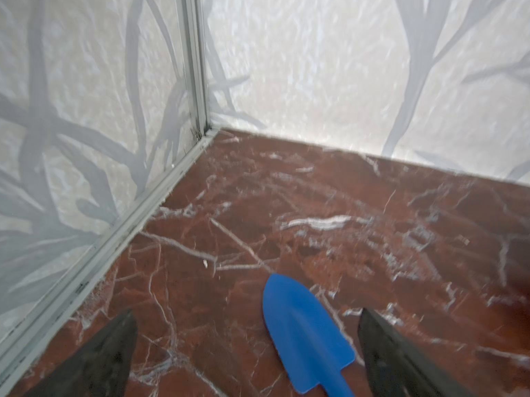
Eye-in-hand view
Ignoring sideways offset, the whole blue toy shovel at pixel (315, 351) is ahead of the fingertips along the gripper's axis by 0.056 meters.
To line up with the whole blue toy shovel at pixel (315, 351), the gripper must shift right.
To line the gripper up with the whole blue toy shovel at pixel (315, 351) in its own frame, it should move 0.059 meters to the right and 0.114 meters down.
